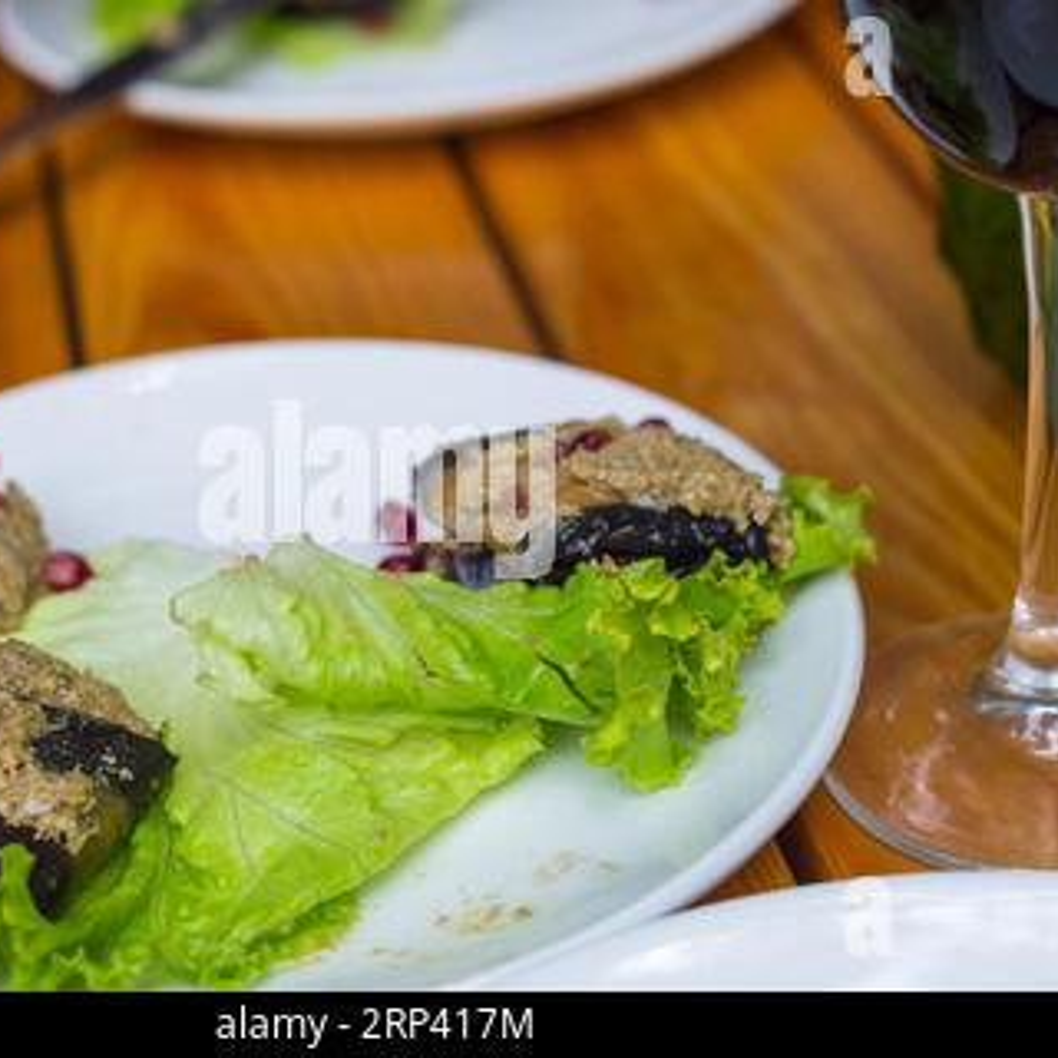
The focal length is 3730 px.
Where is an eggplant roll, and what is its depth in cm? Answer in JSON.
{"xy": [596, 500], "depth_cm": 72.5}
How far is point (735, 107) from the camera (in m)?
1.03
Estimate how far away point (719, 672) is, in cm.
69.7
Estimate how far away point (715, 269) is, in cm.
94.4
